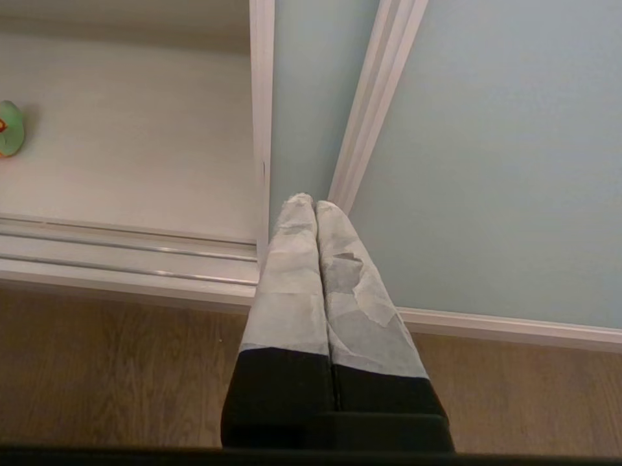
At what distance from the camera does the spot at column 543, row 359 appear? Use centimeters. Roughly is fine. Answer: About 72 centimeters
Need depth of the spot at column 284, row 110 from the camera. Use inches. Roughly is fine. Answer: About 13 inches
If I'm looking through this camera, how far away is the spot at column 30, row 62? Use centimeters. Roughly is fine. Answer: About 78 centimeters
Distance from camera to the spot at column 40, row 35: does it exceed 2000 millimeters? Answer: No
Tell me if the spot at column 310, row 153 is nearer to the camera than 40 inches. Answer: Yes
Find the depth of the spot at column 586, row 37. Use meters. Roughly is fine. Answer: About 0.24 meters
